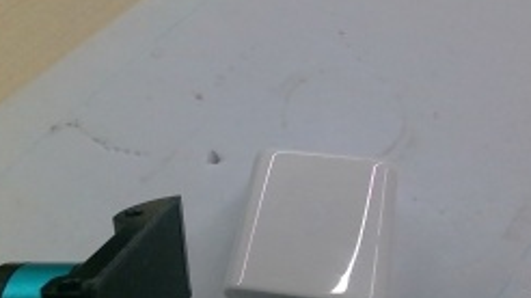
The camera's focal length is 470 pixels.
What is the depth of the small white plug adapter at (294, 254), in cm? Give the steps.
Real span ≈ 4.5 cm
Edge pixels: (233, 248), (388, 265)
Span in pixels = √((388 - 233)² + (265 - 248)²) = 156 px
Depth = focal length × real span / span in pixels = 470 × 4.5 / 156 = 13.6 cm
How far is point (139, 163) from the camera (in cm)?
18.2
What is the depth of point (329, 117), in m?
0.19
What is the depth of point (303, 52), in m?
0.21
